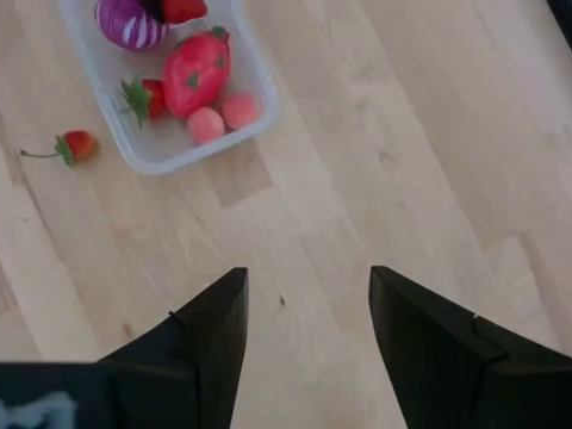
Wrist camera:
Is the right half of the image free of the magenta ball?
yes
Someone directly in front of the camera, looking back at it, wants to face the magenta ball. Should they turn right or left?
right
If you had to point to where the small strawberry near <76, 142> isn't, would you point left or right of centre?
right
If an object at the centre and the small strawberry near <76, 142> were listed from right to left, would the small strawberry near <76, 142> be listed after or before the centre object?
after
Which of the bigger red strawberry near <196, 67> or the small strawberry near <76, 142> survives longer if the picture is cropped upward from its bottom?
the bigger red strawberry
